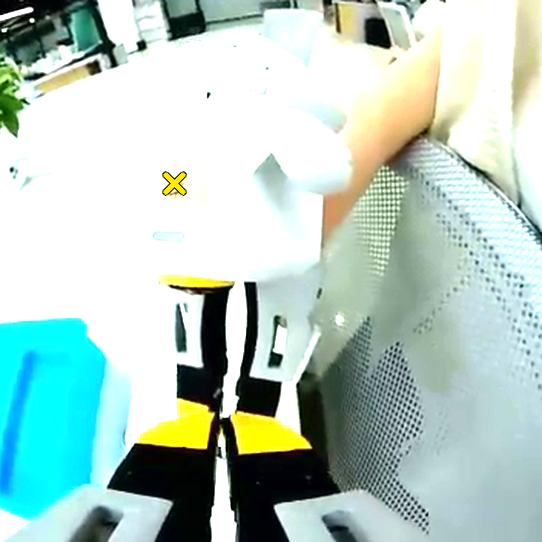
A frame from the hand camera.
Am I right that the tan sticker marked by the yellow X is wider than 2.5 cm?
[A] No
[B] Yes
[A]
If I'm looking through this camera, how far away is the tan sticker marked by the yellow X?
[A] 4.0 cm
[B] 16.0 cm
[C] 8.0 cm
[C]
